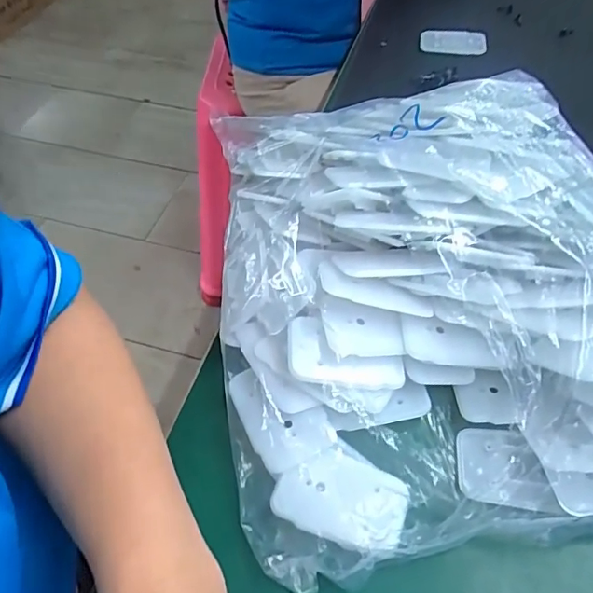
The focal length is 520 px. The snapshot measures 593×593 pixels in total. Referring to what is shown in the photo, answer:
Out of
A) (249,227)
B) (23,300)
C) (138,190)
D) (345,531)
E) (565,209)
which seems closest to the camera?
(23,300)

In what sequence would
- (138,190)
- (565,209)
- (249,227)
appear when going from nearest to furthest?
1. (565,209)
2. (249,227)
3. (138,190)

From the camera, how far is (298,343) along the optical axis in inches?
12.12

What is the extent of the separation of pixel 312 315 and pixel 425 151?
129 millimetres

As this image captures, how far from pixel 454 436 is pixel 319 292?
4.61 inches

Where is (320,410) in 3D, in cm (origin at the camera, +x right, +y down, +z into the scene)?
(1.4, 6.6, 30.2)

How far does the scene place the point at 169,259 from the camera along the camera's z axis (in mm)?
1369

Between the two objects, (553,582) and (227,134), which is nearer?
(553,582)

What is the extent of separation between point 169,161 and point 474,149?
54.44 inches

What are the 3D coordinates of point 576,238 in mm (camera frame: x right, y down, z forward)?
(156, -32, 290)

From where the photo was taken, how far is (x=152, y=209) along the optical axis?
1.521 m

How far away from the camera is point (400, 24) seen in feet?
1.940

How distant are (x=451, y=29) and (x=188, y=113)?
131.4 centimetres

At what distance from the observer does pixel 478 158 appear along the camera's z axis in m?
0.329

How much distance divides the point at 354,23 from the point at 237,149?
383 mm

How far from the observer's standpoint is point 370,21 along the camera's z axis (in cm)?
63.4

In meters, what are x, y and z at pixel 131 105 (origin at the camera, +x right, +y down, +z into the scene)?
(-0.568, -0.659, 1.801)

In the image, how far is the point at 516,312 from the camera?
0.994ft

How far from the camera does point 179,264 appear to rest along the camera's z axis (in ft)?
4.481

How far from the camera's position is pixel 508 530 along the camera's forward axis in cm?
26.2

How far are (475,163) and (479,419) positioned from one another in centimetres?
15.7

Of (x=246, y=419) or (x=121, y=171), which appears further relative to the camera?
(x=121, y=171)
